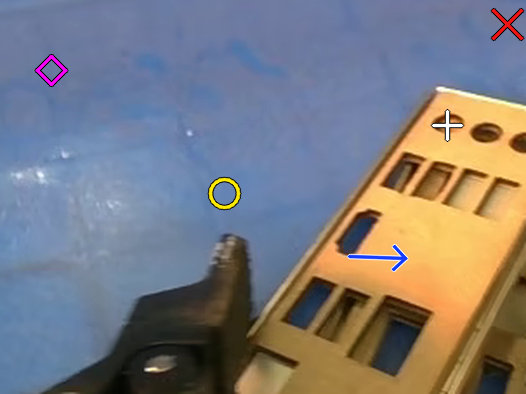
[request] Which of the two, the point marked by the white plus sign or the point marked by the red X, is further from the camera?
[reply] point marked by the red X
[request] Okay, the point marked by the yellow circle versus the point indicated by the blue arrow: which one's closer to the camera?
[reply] point indicated by the blue arrow
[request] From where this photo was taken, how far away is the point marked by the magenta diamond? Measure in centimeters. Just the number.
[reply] 22.9
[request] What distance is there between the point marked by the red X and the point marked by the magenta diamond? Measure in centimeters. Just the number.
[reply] 14.2
